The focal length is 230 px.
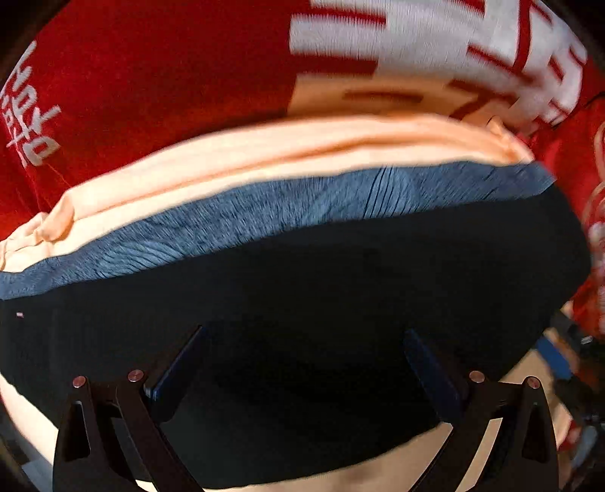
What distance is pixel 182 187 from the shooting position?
0.157 meters

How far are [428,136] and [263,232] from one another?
0.515 feet

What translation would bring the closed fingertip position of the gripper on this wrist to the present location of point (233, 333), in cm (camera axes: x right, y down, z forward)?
(-4.4, 1.3, 0.4)

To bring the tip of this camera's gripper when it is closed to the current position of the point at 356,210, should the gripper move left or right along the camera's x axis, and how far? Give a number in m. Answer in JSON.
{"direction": "right", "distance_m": 0.032}

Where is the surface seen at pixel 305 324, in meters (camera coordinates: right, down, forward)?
(0.001, 0.041, 0.138)

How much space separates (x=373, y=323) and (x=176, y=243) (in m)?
0.132

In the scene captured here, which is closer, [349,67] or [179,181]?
[349,67]

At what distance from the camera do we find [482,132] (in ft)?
0.506

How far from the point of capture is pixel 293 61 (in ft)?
0.338

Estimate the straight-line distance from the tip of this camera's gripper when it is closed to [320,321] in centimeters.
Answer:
1.4

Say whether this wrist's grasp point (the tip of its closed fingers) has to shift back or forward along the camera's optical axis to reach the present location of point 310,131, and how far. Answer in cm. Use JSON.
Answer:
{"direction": "forward", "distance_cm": 2.6}

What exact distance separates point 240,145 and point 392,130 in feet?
0.390

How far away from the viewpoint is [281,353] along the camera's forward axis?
0.133 m

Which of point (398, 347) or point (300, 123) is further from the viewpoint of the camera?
point (300, 123)

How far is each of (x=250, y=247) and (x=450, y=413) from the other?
13.4 cm

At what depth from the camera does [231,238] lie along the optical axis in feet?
0.447

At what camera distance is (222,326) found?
135 millimetres

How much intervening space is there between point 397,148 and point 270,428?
0.215 meters

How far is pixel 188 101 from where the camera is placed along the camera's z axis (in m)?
0.120

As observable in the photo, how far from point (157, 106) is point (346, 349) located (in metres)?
0.206

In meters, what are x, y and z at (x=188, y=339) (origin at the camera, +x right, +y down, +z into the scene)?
(-0.058, 0.041, 0.101)

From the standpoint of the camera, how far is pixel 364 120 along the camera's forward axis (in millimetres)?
158

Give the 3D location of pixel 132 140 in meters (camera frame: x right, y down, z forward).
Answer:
(-0.139, -0.095, 0.134)

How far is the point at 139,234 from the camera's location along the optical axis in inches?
4.91
